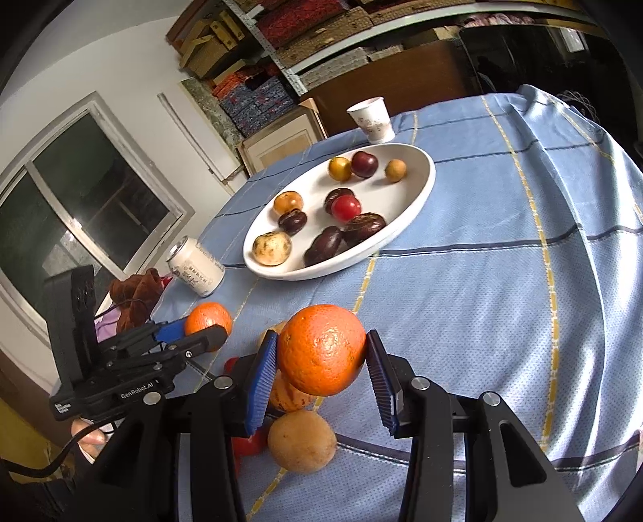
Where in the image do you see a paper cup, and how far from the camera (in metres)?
(372,119), 0.382 metres

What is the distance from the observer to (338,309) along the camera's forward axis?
118 mm

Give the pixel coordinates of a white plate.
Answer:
[422, 177]

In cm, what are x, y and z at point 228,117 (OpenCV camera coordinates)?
(-68.6, -113.1, 143.7)

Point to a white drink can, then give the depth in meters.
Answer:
[197,267], 0.335 meters

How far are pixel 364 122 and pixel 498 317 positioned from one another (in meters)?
0.407

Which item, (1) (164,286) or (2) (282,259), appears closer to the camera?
(2) (282,259)

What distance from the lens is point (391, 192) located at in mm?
280

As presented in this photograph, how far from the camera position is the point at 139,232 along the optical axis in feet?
3.823

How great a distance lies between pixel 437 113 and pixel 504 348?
1.561 ft

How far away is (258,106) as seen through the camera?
1322mm

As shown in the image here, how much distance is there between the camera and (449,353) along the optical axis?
0.459ft

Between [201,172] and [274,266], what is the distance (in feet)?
4.808

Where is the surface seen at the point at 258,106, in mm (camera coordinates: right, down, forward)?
(-428, -1106, 1318)

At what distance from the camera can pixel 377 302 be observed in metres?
0.198

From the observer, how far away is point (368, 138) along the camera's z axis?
427 millimetres

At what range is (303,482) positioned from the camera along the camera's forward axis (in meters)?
0.123

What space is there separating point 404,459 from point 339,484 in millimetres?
45

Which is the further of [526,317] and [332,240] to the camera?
[332,240]

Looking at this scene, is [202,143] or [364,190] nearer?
[364,190]
